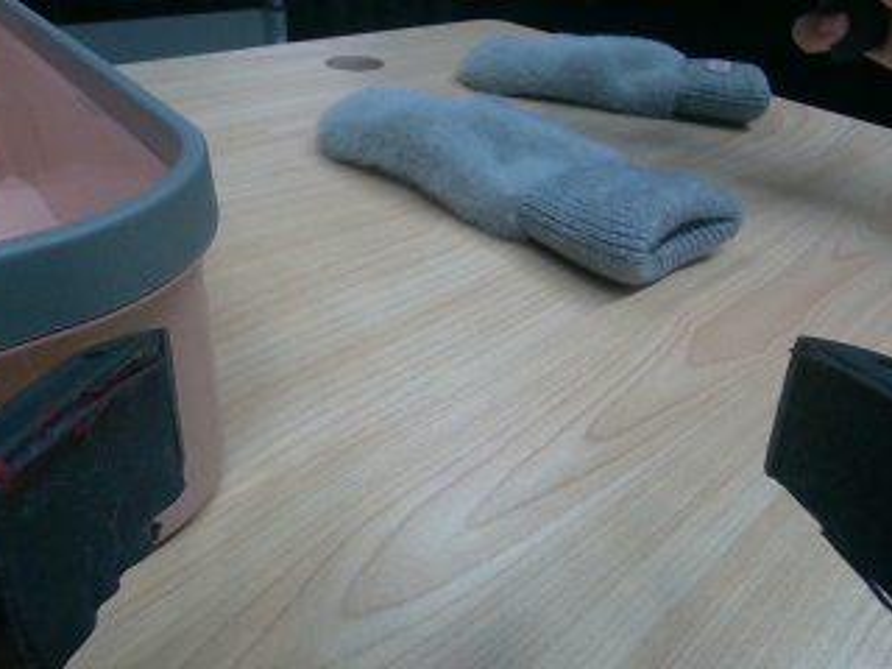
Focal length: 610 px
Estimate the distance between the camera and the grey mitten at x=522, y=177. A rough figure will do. Approximately 11 inches.
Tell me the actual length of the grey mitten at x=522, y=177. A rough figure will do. Looks like 8 inches.
